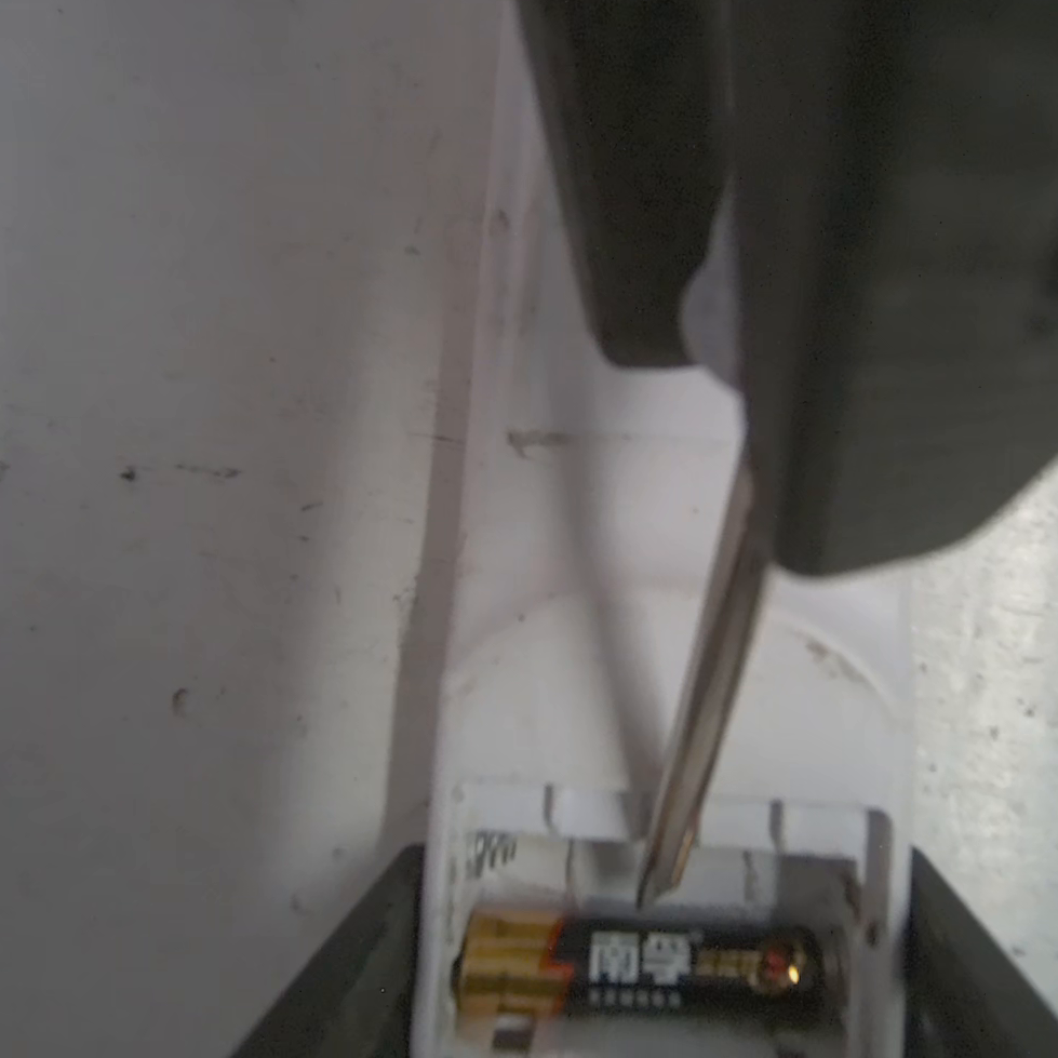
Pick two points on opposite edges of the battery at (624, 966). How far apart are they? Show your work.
Physical size ≈ 4.3 cm
Edges: (455, 964), (827, 970)
Size in the image = √((827 − 455)² + (970 − 964)²) = 372 px
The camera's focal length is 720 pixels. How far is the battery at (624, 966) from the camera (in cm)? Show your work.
Distance = focal length × physical size / size in the image = 720 × 4.3 / 372 = 8.3 cm
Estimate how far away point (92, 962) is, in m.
0.097
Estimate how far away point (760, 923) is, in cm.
8.8
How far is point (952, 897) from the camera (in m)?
0.079
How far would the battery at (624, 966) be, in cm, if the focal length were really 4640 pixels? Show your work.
Distance = focal length × physical size / size in the image = 4640 × 4.3 / 372 = 53.6 cm
